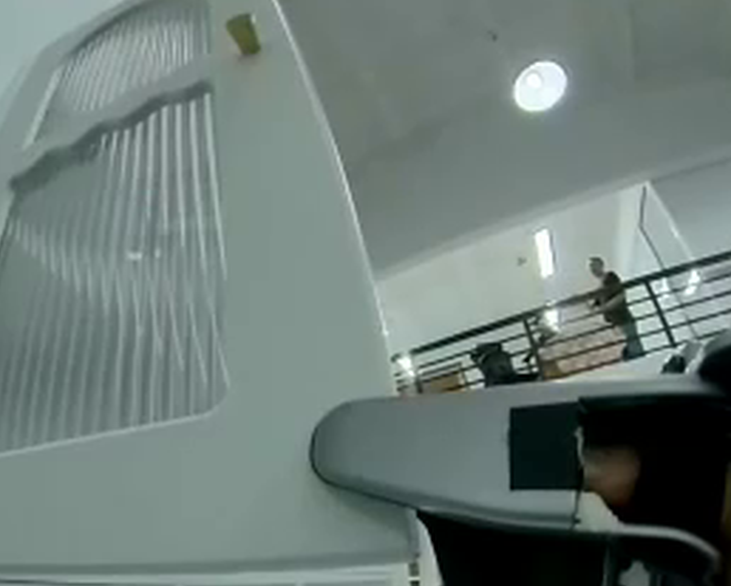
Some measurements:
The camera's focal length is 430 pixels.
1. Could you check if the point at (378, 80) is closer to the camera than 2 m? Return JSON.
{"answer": false}
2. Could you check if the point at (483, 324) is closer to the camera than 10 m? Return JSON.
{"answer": true}
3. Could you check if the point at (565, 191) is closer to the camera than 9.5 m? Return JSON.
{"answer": true}
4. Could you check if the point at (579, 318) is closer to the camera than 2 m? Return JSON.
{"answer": false}
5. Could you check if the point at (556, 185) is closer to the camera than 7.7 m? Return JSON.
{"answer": true}
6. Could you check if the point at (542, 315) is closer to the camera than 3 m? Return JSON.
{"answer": false}
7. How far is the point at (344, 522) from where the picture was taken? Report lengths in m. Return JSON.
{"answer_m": 0.11}
